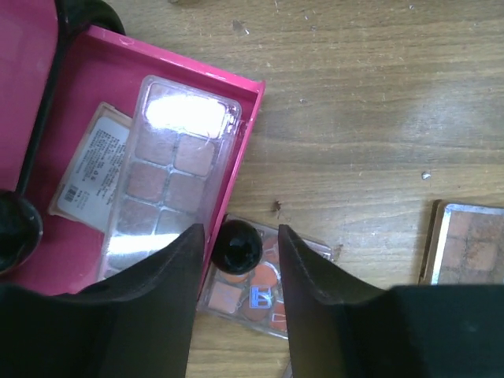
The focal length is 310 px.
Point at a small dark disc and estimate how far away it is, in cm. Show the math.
Position in the image: (239, 246)
Edge pixels: (230, 274), (247, 223)
Apparent size = √((247 − 230)² + (274 − 223)²) = 54 px
Real size ≈ 2.9 cm
Depth = focal length × real size / apparent size = 310 × 2.9 / 54 = 16.6 cm
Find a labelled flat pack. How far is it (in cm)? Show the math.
Position in the image: (90, 169)
Edge pixels: (77, 221), (117, 109)
Apparent size = √((117 − 77)² + (221 − 109)²) = 119 px
Real size ≈ 6.7 cm
Depth = focal length × real size / apparent size = 310 × 6.7 / 119 = 17.5 cm
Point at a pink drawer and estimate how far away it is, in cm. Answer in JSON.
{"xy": [79, 86], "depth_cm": 16.5}
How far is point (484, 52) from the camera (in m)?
0.187
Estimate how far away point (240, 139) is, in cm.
16.5
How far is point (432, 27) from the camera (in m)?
0.185
